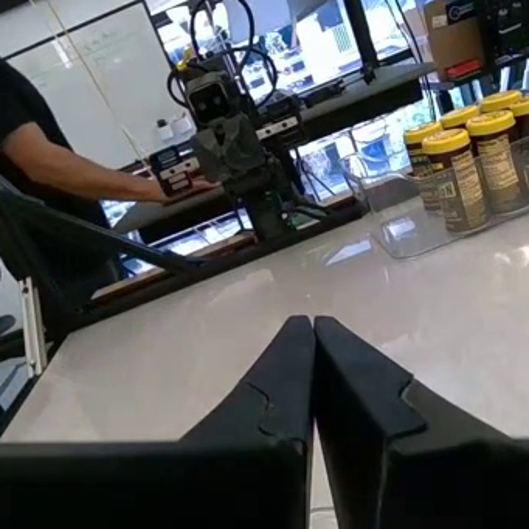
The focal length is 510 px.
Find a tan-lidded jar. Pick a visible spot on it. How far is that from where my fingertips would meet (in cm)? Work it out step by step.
Where the fingertips would meet: pixel (316, 337), depth: about 10.9 cm
Tan-lidded jar: pixel (492, 131), depth: about 53.3 cm
Forward = object depth - fingertip depth = 53.3 - 10.9 = 42.4 cm
Right of the fingertips: about 22.8 cm
Down from the fingertips: about -14.6 cm
Total distance = sqrt(forward^2 + right^2 + down^2) = sqrt(42.4^2 + 22.8^2 + (-14.6)^2) = 50.3 cm
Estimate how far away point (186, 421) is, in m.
0.44
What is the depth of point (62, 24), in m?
3.04
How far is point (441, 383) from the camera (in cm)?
36.2
